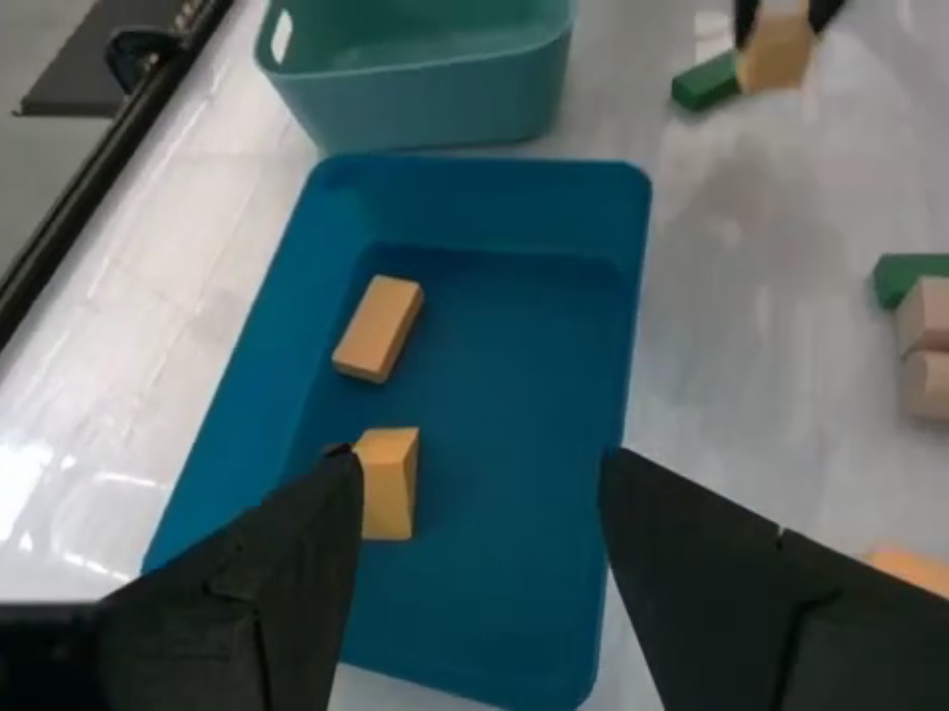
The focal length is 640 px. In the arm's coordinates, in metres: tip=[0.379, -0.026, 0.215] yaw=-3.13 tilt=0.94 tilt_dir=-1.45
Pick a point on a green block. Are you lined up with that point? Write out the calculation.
Green block: at (700, 85)
Spot straight below the gripper: (521, 664)
Error right in the image ~ 0.144 m
Error up in the image ~ 0.333 m
Image right, in the arm's axes = (cos(yaw), sin(yaw)) = (cos(-3.13), sin(-3.13)) = (-1.000, -0.012)
Image up, in the arm's axes = (-sin(yaw), cos(yaw)) = (0.012, -1.000)
Move = error right * image right + error up * image up = 0.144 * (-1.000, -0.012) + 0.333 * (0.012, -1.000) = (-0.140, -0.335) m
New position = tip + move = (0.379, -0.026) + (-0.140, -0.335) = (0.239, -0.361) m
Distance to move = sqrt((-0.140)**2 + (-0.335)**2) = 0.363 m
Lined up (within 0.02 m)? 0.363 >= 0.02, so no
